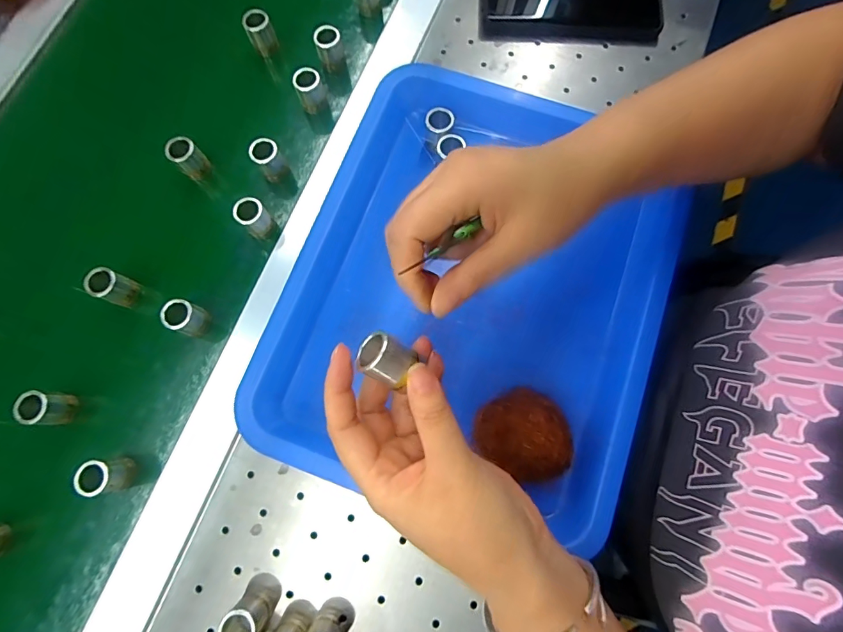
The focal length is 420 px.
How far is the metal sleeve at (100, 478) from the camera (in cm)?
29.5
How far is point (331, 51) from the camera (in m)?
0.371
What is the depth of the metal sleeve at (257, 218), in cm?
33.9
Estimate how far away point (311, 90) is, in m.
0.364
